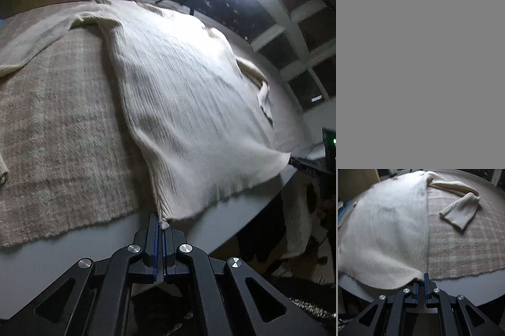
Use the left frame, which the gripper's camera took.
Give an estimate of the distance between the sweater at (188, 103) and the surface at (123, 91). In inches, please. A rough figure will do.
Straight line: 4 in.
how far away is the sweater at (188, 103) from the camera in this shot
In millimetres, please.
216 mm, roughly.
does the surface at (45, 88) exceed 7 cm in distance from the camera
Yes
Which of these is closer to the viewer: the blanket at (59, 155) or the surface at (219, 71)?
That would be the blanket at (59, 155).
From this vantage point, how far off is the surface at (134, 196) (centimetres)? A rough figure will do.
The camera is 14 cm from the surface at (134, 196).
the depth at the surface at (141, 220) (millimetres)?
It's roughly 136 mm from the lens.
